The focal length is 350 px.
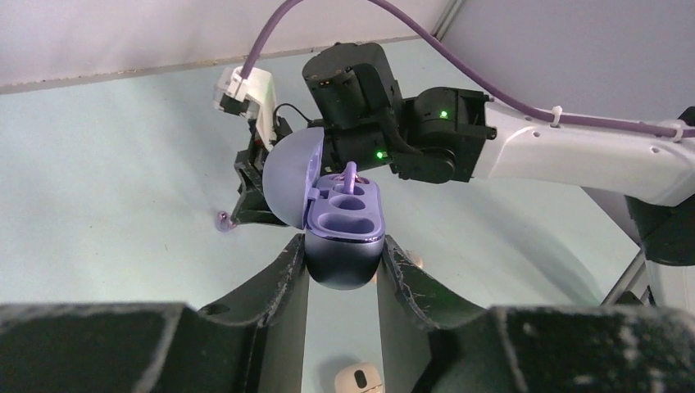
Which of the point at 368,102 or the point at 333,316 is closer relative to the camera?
the point at 333,316

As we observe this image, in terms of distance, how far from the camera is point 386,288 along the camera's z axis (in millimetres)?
89

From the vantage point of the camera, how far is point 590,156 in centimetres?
29.4

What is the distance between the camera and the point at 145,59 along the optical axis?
56.0 cm

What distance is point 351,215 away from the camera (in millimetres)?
120

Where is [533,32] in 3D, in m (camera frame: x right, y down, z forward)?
(0.427, -0.384, 0.815)

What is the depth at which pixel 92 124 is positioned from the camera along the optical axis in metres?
0.48

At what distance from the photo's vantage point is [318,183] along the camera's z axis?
0.14m

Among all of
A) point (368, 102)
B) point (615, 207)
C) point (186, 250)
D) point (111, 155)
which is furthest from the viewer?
point (615, 207)

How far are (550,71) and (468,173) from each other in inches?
26.25

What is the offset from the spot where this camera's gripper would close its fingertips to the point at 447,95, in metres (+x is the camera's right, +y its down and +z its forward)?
(0.092, -0.113, 0.177)

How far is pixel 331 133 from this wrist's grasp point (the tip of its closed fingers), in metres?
0.20

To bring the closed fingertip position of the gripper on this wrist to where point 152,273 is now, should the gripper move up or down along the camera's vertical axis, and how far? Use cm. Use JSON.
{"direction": "down", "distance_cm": 6.9}

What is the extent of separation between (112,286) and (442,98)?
0.40 meters

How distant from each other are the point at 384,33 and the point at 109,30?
58.1cm

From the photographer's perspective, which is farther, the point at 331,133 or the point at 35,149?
the point at 35,149

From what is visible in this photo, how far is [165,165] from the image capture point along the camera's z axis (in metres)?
0.48

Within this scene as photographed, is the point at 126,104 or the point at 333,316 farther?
the point at 126,104

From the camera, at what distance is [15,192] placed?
39.9 centimetres

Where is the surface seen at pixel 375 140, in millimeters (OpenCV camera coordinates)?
(24, -52, 325)

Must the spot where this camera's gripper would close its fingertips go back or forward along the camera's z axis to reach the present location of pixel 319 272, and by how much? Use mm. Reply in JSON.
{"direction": "back", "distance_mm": 48}

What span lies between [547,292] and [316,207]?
0.60 meters

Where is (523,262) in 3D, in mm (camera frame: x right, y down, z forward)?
(301, 114, 611)

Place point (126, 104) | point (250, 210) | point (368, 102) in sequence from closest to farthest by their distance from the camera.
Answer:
point (368, 102)
point (250, 210)
point (126, 104)

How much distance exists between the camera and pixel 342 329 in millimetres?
128

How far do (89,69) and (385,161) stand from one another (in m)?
0.49

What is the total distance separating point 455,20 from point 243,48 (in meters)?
0.60
